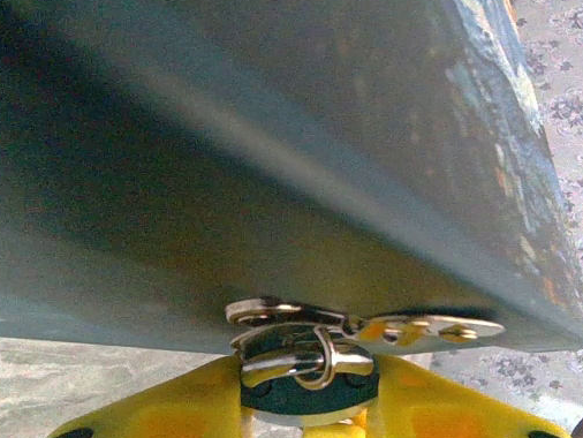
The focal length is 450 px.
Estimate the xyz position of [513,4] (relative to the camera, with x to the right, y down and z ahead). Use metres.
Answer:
(0.304, -0.295, 0.604)

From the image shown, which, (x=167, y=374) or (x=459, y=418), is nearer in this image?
(x=459, y=418)

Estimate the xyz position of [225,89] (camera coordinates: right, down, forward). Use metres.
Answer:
(-0.005, -0.010, 0.035)

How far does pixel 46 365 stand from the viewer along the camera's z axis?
0.14 metres

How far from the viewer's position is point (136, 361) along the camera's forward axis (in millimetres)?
176

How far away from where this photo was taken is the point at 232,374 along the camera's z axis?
0.08 meters

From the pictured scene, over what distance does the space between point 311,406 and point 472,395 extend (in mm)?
29

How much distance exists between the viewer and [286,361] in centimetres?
8.0

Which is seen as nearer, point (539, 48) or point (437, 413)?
point (437, 413)

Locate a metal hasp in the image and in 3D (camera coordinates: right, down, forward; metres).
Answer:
(388, 326), at (0.017, 0.019, 0.079)

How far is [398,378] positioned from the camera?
0.08 meters

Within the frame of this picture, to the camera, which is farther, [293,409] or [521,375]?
[521,375]

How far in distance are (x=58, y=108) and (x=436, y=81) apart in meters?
0.05

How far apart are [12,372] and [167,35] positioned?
0.463 feet

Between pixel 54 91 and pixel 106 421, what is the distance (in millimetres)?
53

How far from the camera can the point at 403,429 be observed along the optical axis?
6.3cm

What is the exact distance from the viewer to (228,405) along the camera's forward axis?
0.07m

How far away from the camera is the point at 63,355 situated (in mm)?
150
